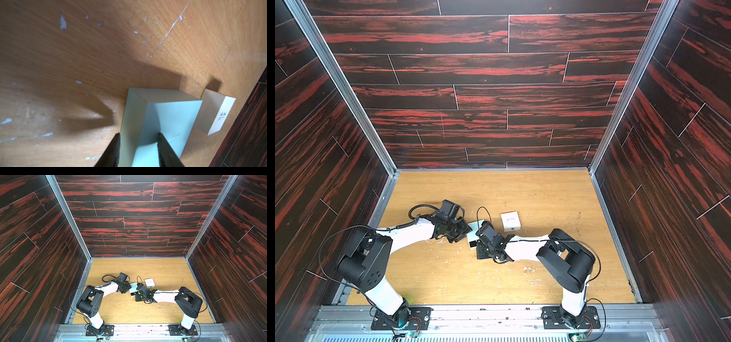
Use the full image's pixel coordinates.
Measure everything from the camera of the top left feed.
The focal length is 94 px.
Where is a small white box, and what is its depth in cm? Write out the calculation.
Pixel: (217, 112)
Edge pixels: (203, 132), (220, 93)
Size in the image = sqrt((220 - 203)^2 + (132 - 93)^2) = 43 px
Actual size: about 8.1 cm
Depth = focal length * actual size / size in the image = 94 * 8.1 / 43 = 17.7 cm
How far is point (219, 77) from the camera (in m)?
0.219
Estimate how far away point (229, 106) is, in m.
0.203
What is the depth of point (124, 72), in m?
0.093
